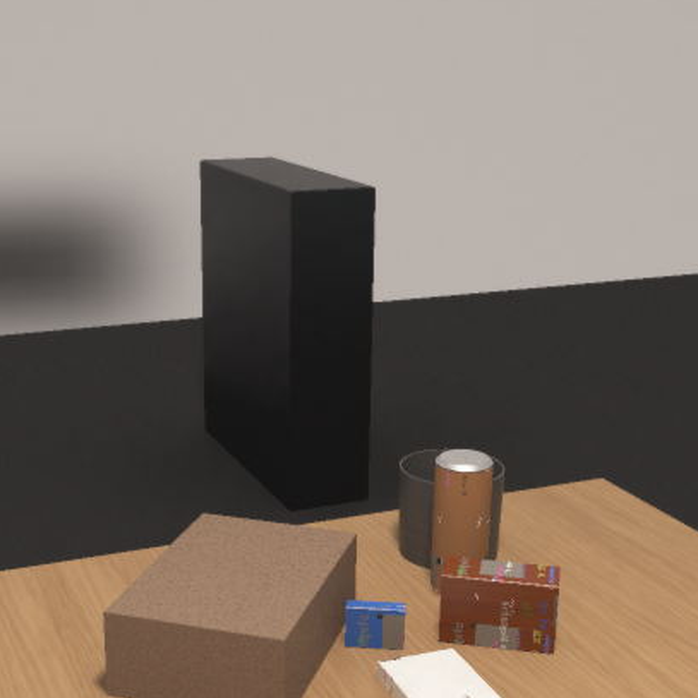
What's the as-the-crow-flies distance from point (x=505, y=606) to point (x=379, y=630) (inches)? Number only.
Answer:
4
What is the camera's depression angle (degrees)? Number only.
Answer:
15
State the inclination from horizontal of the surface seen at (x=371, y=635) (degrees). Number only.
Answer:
90
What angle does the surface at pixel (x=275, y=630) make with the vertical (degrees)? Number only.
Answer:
88
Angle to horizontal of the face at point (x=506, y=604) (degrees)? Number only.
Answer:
90
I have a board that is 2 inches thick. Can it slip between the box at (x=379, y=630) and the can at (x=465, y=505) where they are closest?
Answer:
yes
